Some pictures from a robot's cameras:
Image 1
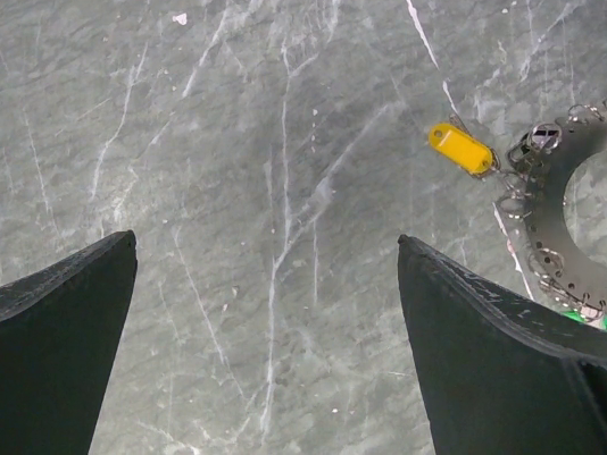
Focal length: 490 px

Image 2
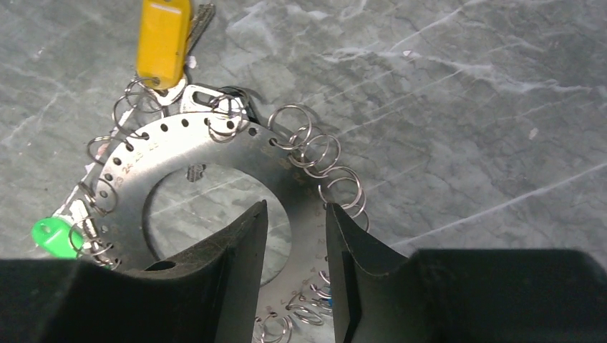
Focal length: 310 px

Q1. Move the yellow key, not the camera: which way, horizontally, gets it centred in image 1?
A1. Left.

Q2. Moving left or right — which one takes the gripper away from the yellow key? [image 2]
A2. Right.

